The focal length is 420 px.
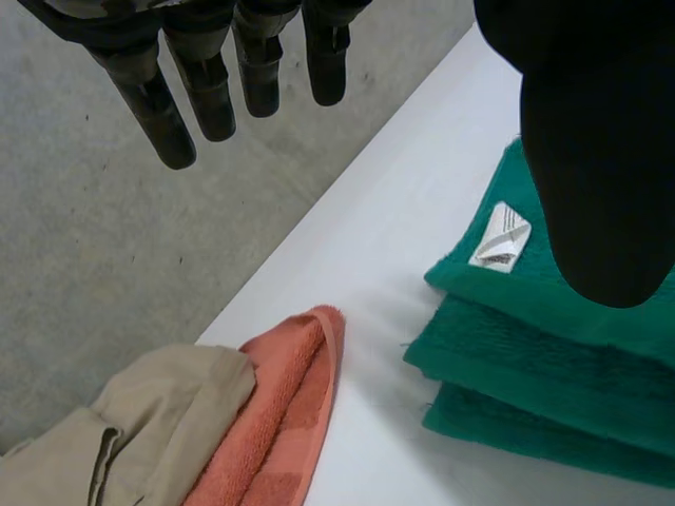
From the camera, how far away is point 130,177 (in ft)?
1.916

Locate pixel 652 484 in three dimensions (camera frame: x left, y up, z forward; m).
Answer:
(-0.102, -0.074, 0.134)

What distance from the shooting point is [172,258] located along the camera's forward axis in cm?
62.1

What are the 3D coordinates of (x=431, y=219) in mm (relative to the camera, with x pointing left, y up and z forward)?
(-79, 31, 350)

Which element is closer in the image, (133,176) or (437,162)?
(437,162)

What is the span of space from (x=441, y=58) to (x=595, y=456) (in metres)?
0.727

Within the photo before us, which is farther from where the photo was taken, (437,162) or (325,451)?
(437,162)

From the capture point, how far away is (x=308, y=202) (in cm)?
68.4

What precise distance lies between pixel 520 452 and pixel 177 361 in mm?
262

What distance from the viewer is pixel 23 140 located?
20.99 inches

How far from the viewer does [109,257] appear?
589 millimetres

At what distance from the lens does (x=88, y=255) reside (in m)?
0.579

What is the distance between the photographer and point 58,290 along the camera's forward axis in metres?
0.573

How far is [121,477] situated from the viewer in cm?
27.6

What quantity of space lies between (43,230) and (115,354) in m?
0.202

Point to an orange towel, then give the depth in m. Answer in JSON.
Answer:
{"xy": [285, 411], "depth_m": 0.297}

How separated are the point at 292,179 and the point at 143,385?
1.397 ft

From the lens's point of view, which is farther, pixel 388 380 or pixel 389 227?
pixel 389 227
